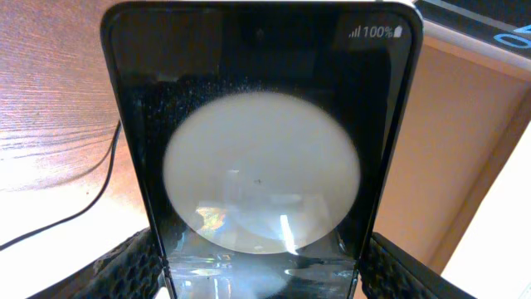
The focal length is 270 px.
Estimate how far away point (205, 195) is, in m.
0.080
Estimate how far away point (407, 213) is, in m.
0.770
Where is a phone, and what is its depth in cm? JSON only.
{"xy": [260, 85], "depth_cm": 6.7}
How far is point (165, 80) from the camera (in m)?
0.066
